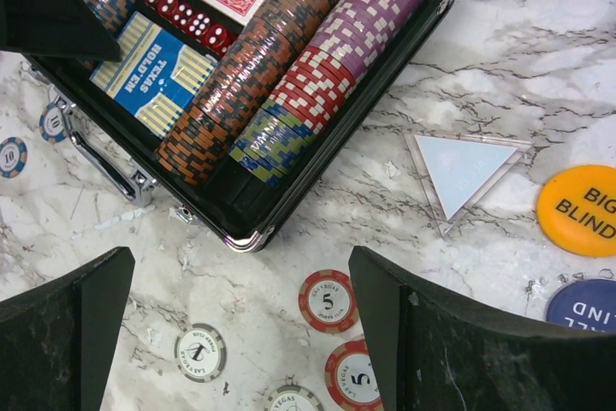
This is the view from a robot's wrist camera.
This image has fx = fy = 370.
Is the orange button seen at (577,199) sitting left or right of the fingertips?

right

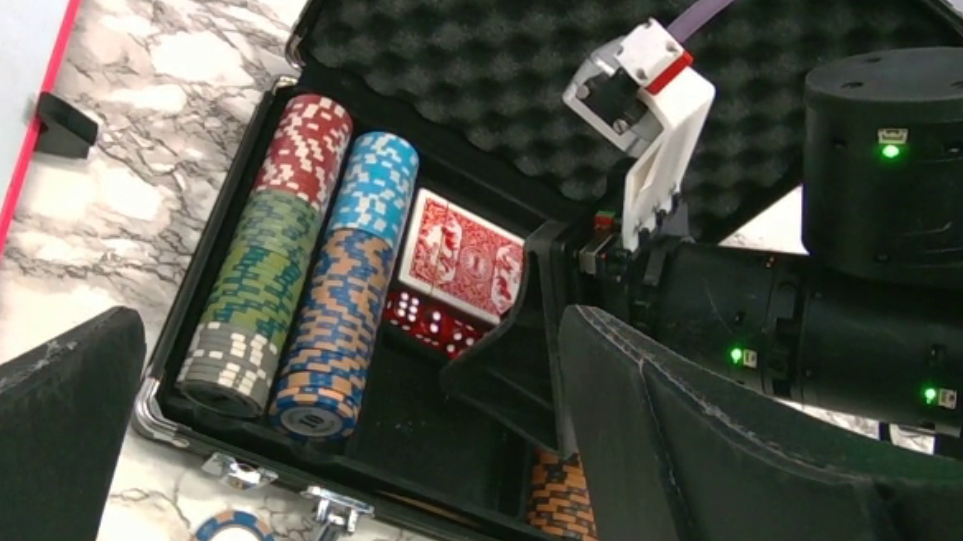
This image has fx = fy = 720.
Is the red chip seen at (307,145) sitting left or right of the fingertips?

left

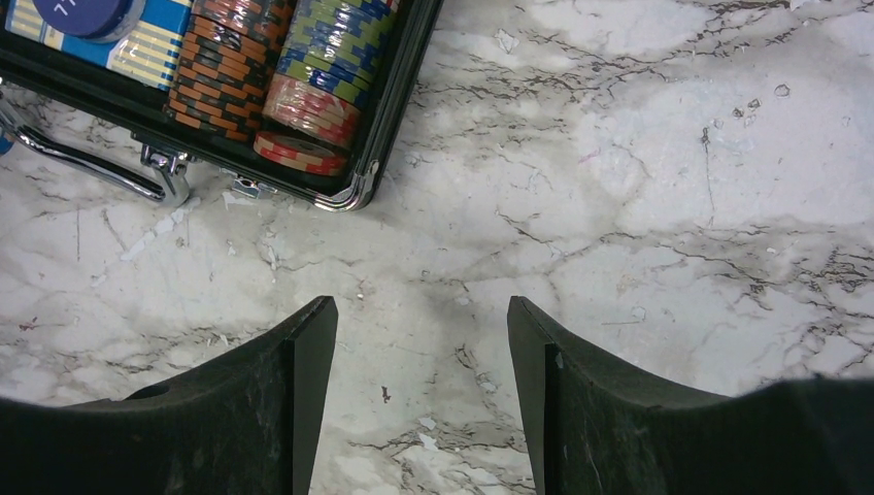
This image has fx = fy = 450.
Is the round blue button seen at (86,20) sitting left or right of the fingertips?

left

